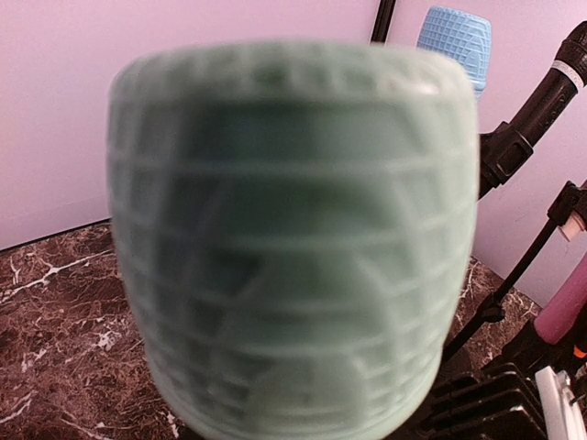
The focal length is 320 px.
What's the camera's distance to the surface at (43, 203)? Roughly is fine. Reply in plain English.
Roughly 43 centimetres from the viewpoint.
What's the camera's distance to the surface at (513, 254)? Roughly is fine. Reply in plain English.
Roughly 62 centimetres from the viewpoint.
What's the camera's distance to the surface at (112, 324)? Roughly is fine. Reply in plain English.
Roughly 35 centimetres from the viewpoint.
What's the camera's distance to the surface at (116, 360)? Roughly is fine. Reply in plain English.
Roughly 31 centimetres from the viewpoint.
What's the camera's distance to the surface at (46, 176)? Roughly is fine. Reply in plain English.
Roughly 41 centimetres from the viewpoint.
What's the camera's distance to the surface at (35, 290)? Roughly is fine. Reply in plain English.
Roughly 35 centimetres from the viewpoint.
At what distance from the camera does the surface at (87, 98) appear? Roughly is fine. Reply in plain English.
Approximately 40 centimetres.
